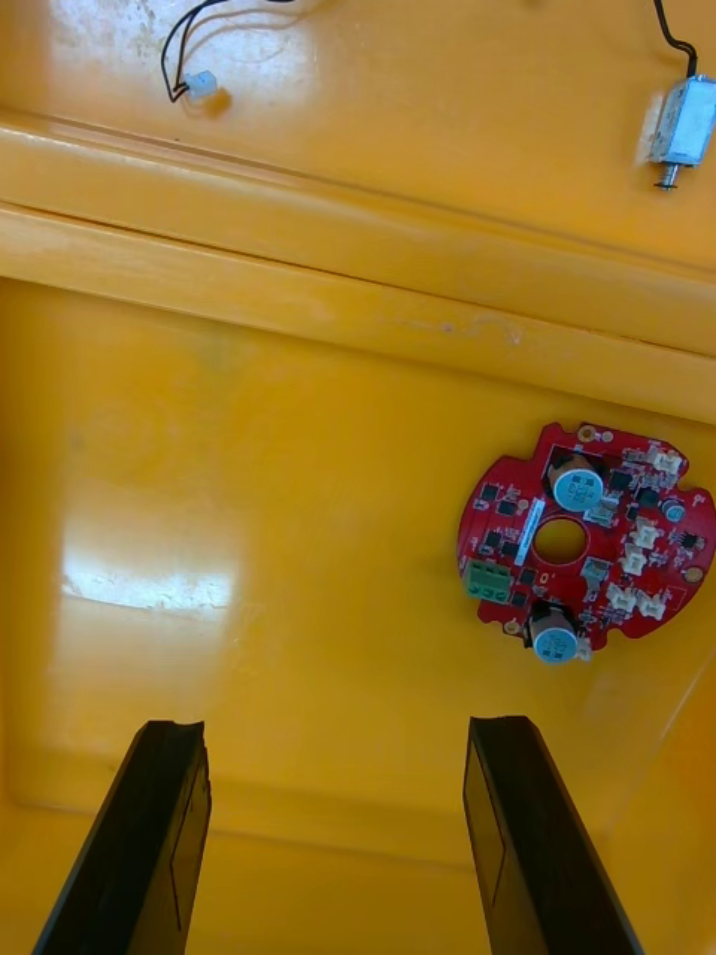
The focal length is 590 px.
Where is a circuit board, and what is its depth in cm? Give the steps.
Pixel: (588, 545)
Endpoints: (478, 614), (687, 468)
Size in the image = √((687 − 478)² + (614 − 468)²) = 255 px
Actual size ≈ 9.2 cm
Distance = focal length × actual size / size in the image = 590 × 9.2 / 255 = 21.3 cm
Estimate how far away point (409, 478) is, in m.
0.215
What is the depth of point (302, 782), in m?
0.281
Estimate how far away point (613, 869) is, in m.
0.285
